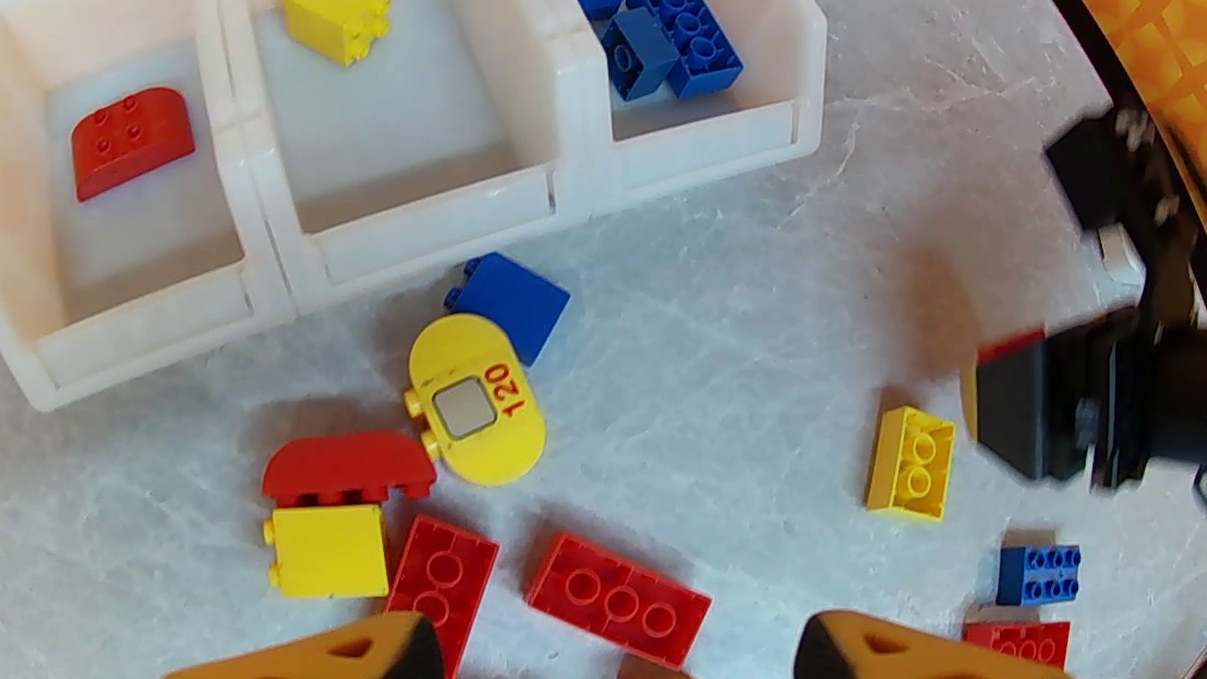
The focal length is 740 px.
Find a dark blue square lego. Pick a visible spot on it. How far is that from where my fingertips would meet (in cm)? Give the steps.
Where the fingertips would meet: pixel (561, 610), depth ~ 9.2 cm
Dark blue square lego: pixel (499, 290), depth ~ 28.7 cm
Ahead = object depth - fingertip depth = 28.7 - 9.2 = 19.5 cm
Right of the fingertips ~ -3.4 cm
Down from the fingertips ~ -3.9 cm
Distance = sqrt(ahead**2 + right**2 + down**2) = sqrt(19.5**2 + (-3.4)**2 + (-3.9)**2) = 20.2 cm
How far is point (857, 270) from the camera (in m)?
0.348
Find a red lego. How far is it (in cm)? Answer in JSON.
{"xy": [591, 589], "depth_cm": 25.0}
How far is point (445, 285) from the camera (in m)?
0.299
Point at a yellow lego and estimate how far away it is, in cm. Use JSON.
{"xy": [335, 3], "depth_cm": 29.4}
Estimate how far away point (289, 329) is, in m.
0.277
